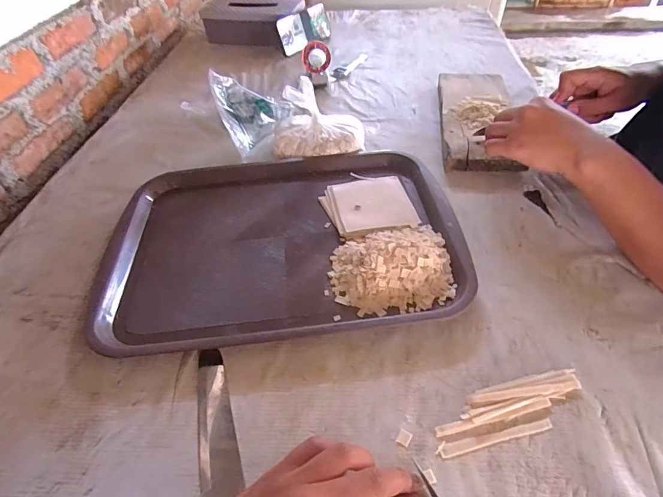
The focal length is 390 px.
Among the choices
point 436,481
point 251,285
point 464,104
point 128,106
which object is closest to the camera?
point 436,481

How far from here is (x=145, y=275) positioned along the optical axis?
1.494ft

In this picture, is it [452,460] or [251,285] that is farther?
[251,285]

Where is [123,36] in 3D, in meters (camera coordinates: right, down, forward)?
(-0.482, -0.494, 0.904)

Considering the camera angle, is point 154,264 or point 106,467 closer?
point 106,467

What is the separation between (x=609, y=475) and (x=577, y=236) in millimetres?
275

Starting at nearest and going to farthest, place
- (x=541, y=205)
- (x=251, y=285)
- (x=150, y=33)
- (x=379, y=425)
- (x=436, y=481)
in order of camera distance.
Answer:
(x=436, y=481) < (x=379, y=425) < (x=251, y=285) < (x=541, y=205) < (x=150, y=33)

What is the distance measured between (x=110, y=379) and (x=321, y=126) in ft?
1.43

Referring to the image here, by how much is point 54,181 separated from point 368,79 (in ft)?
2.00

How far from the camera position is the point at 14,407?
37.0 centimetres

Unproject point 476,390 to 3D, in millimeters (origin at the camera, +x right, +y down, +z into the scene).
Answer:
(132, 128, 347)

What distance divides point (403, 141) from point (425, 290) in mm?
327

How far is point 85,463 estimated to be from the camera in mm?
326

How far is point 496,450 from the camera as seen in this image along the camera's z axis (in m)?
0.31

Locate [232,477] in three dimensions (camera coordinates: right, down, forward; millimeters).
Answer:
(-79, 184, 311)

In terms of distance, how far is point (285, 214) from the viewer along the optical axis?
1.742 feet

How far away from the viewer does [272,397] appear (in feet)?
1.17

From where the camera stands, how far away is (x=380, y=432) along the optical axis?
329mm

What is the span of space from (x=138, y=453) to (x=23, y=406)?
13.7 cm

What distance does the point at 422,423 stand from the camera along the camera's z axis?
0.33 meters

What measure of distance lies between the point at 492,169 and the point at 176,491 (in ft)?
1.82

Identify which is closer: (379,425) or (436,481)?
(436,481)

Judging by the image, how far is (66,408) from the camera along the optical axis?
1.205 feet
